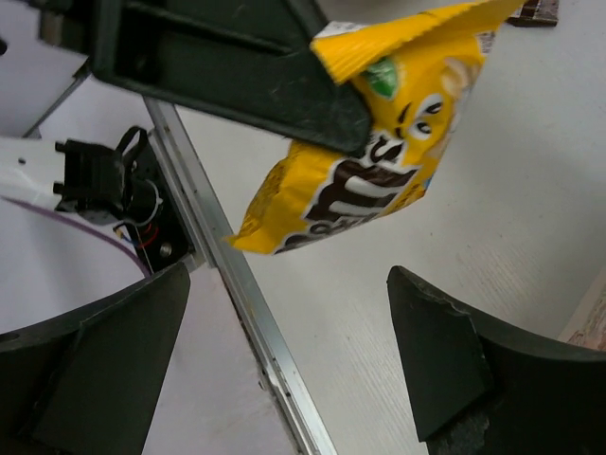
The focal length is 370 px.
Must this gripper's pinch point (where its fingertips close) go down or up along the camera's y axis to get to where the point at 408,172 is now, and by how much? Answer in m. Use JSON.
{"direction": "up", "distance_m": 0.035}

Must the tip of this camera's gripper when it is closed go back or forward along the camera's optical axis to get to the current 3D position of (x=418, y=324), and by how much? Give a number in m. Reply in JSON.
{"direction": "back", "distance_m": 0.037}

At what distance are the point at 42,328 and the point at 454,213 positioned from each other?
1.195 feet

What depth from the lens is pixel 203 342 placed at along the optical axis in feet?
1.535

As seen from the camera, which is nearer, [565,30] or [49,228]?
[565,30]

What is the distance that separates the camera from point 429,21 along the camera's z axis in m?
0.088

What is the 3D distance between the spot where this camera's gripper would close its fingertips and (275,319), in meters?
0.298

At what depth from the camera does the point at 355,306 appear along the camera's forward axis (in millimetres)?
400

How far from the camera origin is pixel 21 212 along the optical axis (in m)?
0.667

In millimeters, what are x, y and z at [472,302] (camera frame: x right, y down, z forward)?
(163, 67, 357)

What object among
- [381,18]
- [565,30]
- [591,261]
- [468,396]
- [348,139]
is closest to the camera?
[468,396]

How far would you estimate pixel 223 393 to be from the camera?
44.4 cm

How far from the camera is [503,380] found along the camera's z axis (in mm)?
65

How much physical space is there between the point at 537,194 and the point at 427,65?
0.317m

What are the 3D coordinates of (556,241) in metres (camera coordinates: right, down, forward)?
(0.232, 0.008, 0.337)

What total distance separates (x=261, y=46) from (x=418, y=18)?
0.143 feet

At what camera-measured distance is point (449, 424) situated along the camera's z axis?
0.089 metres

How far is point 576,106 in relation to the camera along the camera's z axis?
1.141ft

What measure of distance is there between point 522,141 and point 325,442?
36.8 cm

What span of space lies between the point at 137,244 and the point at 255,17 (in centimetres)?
47.8

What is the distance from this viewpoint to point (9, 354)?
0.199 feet

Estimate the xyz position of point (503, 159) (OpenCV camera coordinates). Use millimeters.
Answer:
(199, -73, 366)

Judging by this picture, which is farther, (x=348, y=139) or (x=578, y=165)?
(x=578, y=165)

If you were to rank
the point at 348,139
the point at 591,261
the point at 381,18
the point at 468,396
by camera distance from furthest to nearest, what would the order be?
1. the point at 381,18
2. the point at 591,261
3. the point at 348,139
4. the point at 468,396

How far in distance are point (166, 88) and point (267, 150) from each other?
368 millimetres

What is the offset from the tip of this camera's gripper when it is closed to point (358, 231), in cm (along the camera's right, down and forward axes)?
(6.7, -1.8, 26.3)

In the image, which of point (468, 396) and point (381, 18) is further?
point (381, 18)
